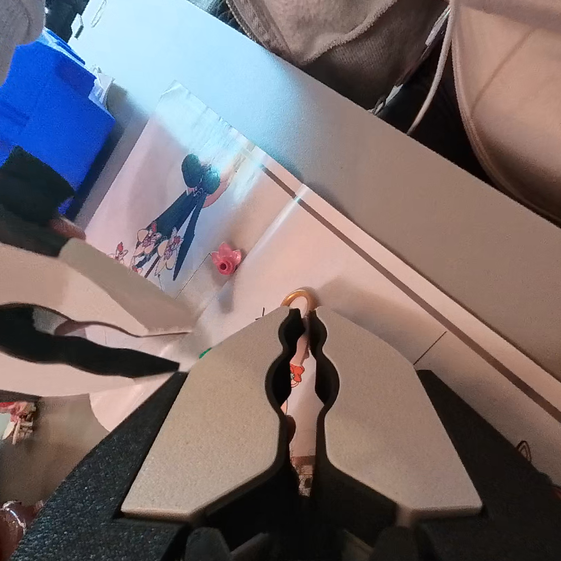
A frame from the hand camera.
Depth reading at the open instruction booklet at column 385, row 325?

13 cm

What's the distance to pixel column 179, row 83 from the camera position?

31 cm

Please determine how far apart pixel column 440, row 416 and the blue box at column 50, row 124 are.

35 cm

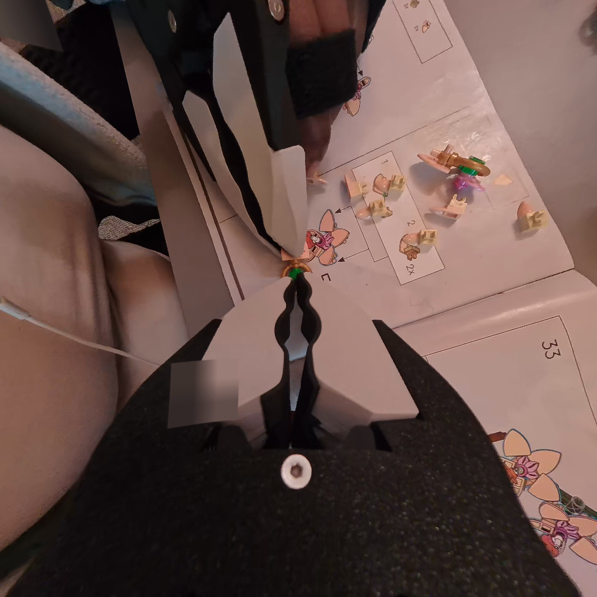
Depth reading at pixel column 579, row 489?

12 cm

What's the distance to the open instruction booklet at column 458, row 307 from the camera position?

14 cm

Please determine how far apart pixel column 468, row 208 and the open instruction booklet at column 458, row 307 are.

5 cm

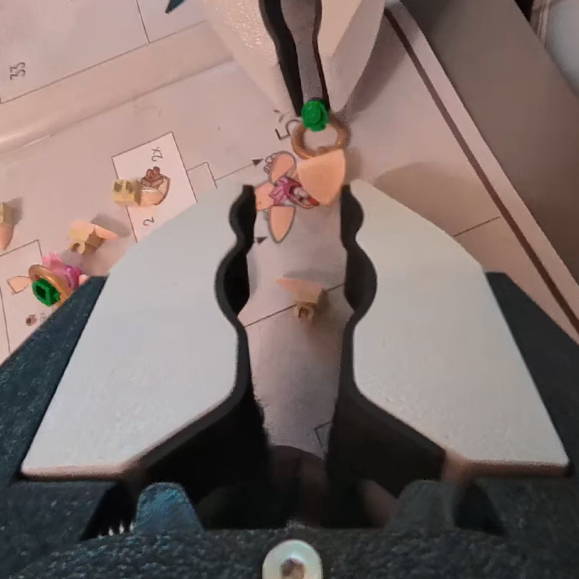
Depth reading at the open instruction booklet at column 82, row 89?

19 cm

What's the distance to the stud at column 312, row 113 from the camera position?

15 cm

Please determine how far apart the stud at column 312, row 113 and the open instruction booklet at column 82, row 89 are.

10 cm

